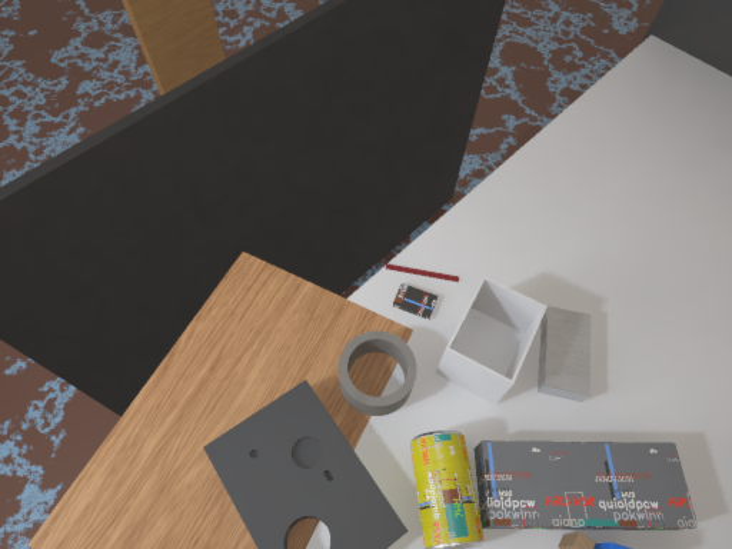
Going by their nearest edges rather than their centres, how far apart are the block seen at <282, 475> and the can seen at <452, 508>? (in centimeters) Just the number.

1.5

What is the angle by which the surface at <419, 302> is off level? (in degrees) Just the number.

0

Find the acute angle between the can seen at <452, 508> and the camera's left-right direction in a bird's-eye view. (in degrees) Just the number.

84

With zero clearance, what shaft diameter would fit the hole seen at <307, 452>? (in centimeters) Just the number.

3.7

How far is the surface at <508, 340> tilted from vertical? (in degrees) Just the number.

90

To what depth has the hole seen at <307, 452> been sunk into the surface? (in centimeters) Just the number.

0.6

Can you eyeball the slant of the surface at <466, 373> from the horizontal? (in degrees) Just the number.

90

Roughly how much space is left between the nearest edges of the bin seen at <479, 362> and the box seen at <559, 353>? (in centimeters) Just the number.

1.9

